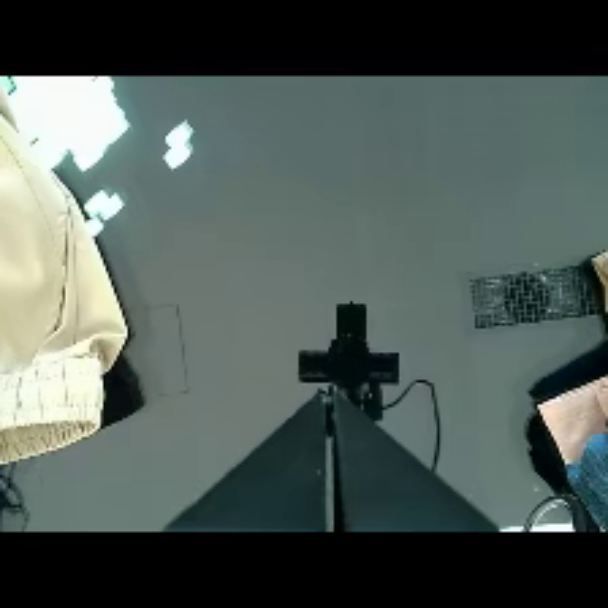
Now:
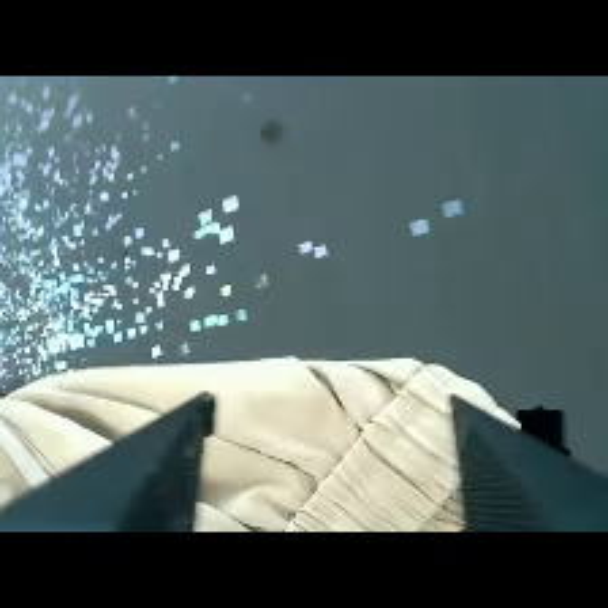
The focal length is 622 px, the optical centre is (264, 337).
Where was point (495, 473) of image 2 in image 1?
on the gripper
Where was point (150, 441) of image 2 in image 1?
on the gripper
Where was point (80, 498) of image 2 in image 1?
on the gripper
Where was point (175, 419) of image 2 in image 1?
on the gripper
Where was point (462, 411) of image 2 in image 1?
on the gripper
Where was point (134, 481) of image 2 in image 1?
on the gripper
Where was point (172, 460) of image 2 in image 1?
on the gripper
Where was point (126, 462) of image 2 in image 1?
on the gripper
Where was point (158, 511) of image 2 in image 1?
on the gripper
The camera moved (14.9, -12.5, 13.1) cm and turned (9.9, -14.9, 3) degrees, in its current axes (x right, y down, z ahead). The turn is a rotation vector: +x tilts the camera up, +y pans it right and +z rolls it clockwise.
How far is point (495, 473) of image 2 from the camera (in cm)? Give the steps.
Match in image 1: it moves with the camera, so can't triangulate
Estimated depth ≈ 13.2 cm
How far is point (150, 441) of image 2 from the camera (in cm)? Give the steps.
Match in image 1: it moves with the camera, so can't triangulate
Estimated depth ≈ 13.3 cm
